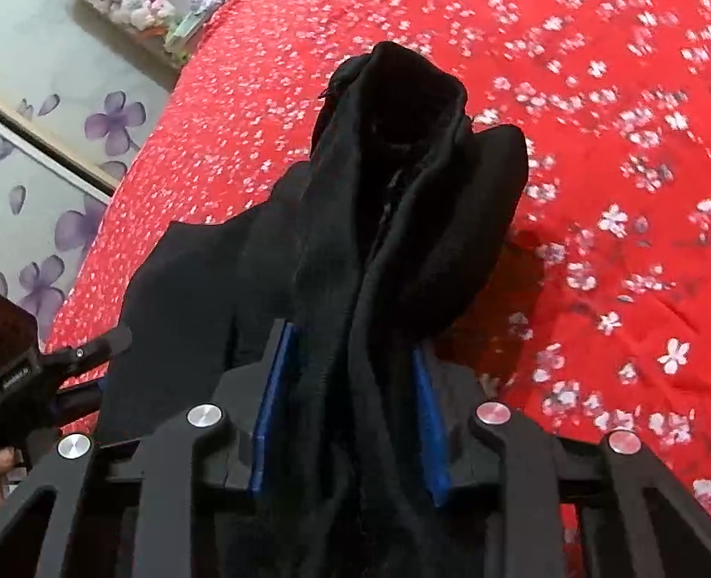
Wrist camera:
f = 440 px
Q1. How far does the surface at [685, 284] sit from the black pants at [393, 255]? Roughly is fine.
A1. 9 cm.

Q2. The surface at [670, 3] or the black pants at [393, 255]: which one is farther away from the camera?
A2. The surface at [670, 3].

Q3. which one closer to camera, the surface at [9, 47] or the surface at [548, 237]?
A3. The surface at [548, 237].

